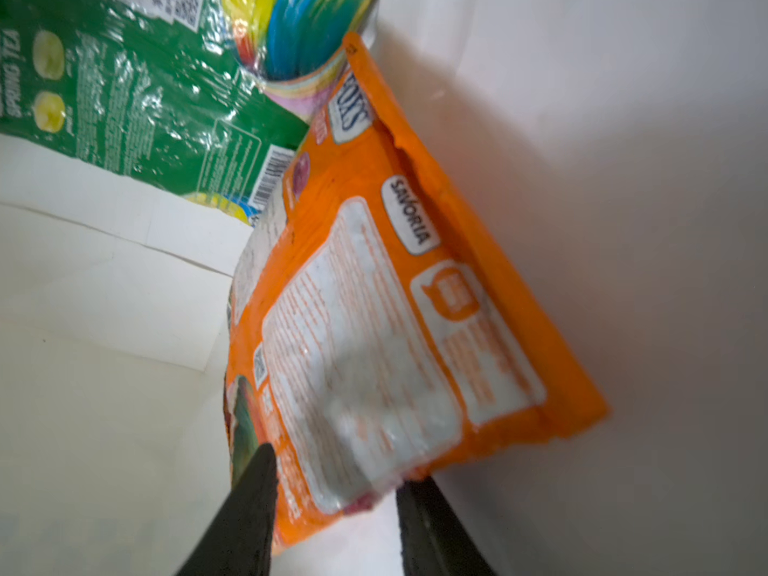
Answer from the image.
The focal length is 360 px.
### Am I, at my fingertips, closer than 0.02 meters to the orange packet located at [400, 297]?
No

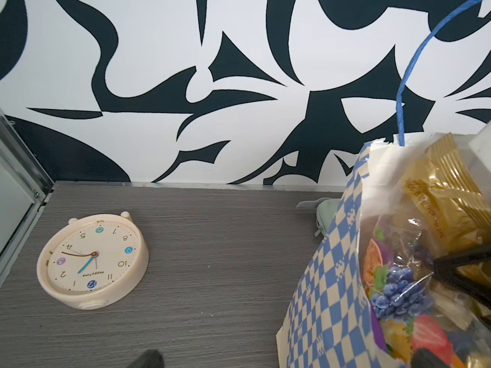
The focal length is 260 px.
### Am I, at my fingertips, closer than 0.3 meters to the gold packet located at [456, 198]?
Yes

